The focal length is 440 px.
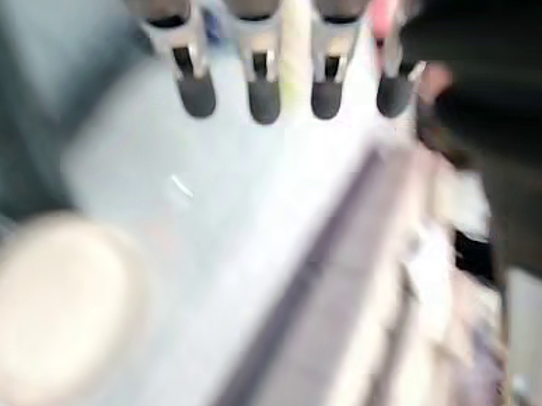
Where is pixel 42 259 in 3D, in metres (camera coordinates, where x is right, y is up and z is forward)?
(-0.208, -0.053, 0.407)

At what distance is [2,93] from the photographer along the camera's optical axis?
389mm

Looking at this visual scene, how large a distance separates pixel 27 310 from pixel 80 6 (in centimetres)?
31.3

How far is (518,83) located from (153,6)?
0.095 meters

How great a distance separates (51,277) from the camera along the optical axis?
42.0 cm

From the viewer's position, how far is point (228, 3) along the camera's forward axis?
12.9cm

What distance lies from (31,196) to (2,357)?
14.4cm

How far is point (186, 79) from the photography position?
0.481ft

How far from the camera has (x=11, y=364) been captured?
39.6cm

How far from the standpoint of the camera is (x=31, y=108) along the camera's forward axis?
16.19 inches

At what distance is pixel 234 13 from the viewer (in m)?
0.136

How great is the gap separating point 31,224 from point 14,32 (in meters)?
0.179

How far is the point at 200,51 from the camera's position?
0.145 m

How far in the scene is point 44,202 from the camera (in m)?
0.427

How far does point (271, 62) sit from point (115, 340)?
1.434 feet

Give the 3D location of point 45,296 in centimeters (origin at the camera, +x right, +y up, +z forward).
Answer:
(-21.2, -8.9, 41.8)

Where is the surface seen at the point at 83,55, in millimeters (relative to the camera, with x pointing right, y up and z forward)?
(-204, 159, 492)
